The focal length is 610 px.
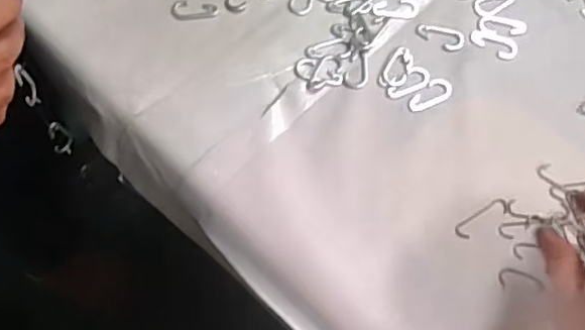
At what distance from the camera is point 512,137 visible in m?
0.46

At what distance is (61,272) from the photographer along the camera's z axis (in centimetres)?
112.0

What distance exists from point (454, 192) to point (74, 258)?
2.887 feet

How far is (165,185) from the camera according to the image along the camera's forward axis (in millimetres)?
439

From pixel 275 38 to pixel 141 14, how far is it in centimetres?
11.0

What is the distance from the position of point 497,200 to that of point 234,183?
0.601 ft

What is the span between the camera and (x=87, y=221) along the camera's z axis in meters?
1.13

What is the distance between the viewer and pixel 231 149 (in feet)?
1.43

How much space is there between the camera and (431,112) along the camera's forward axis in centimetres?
46.4

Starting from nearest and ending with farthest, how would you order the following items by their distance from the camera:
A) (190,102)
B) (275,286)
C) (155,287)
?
1. (275,286)
2. (190,102)
3. (155,287)

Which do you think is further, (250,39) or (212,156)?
(250,39)

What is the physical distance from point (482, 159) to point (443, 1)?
0.461ft

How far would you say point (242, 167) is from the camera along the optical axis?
0.43m

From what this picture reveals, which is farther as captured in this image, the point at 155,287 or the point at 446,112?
the point at 155,287

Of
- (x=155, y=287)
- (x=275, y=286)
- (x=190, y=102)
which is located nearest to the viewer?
(x=275, y=286)

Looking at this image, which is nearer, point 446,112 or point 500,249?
point 500,249

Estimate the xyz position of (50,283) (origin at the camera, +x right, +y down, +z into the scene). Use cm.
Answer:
(-44.8, 21.8, 111.2)

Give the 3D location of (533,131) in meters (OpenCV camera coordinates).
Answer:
(0.176, -0.025, 0.464)

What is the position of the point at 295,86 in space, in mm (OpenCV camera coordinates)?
(1, -60, 465)

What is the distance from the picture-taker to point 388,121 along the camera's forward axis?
0.46 m

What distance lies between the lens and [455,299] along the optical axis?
15.94 inches

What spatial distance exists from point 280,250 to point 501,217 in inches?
6.05

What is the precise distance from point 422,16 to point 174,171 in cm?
23.5
